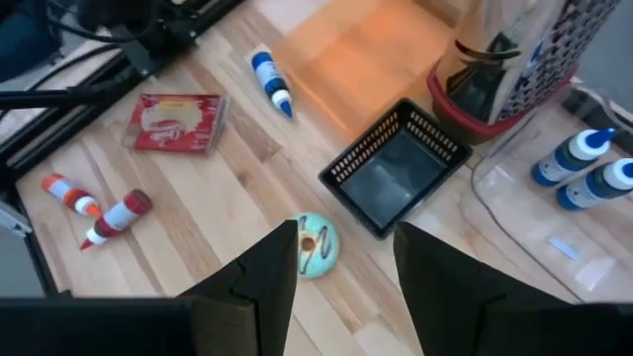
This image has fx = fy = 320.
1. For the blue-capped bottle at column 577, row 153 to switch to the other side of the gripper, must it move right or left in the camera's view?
left
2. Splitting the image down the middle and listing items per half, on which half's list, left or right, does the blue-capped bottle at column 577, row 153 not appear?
left
